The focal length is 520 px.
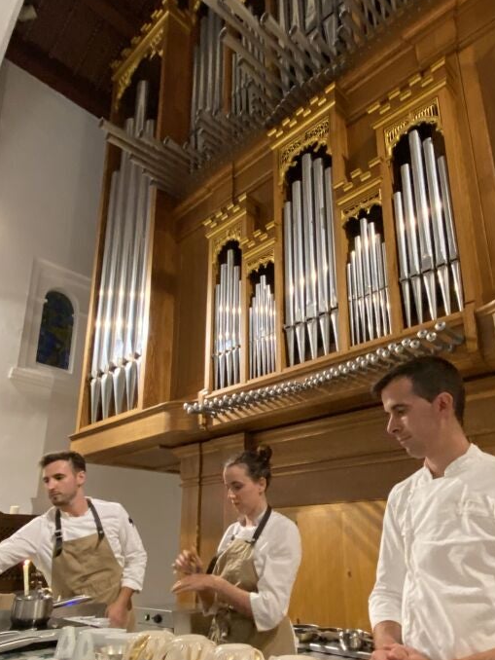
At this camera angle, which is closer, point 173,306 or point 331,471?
point 331,471

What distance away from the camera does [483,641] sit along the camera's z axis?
1359mm

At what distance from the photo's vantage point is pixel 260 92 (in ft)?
15.2

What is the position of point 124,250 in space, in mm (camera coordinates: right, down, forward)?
(-1290, -805, 5639)

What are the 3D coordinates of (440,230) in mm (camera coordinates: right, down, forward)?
(1106, -556, 3037)

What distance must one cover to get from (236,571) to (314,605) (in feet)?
4.95

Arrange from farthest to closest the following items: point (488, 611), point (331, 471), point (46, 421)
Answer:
point (46, 421) > point (331, 471) > point (488, 611)

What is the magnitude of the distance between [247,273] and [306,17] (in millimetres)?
2270

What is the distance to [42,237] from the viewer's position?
23.5 feet

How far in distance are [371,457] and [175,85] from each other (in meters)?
4.85

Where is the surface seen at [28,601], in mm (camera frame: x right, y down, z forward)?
(-962, 1190, 2144)

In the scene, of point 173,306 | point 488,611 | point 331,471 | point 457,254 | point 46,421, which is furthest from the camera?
point 46,421

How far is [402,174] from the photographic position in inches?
136

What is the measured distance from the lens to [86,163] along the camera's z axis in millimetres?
8117

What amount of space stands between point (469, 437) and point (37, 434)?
510 centimetres

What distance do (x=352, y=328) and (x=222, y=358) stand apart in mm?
1252

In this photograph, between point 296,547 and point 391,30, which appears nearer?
point 296,547

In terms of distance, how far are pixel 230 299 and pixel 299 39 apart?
2.00 metres

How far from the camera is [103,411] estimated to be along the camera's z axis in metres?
4.82

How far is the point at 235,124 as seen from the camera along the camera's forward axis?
4.94 metres

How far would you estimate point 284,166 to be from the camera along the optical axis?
4270mm

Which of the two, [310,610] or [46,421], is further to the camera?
[46,421]

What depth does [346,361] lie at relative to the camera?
305cm
